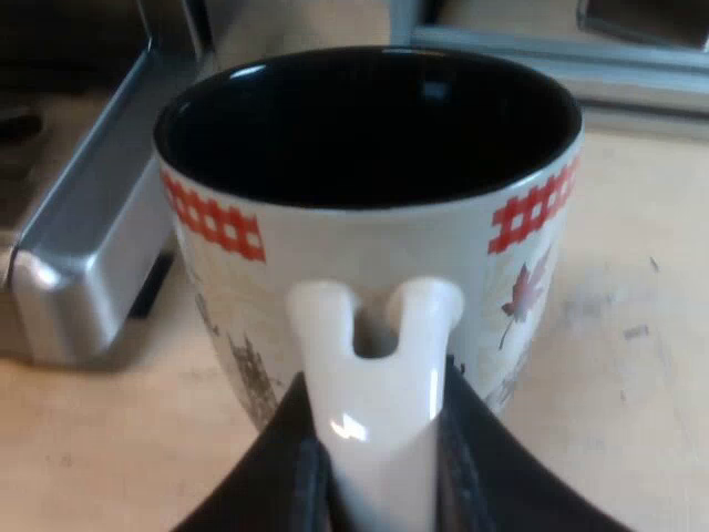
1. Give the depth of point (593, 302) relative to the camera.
About 27.6 centimetres.
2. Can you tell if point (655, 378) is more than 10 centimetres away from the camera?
Yes.
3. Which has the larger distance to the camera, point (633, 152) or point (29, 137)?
It would be point (633, 152).
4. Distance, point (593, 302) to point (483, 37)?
15.2 centimetres or so.
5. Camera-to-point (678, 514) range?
22.2 centimetres, roughly.
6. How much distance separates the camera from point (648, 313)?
Point (648, 313) sits about 27.2 centimetres away.
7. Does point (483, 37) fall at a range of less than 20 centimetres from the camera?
No.
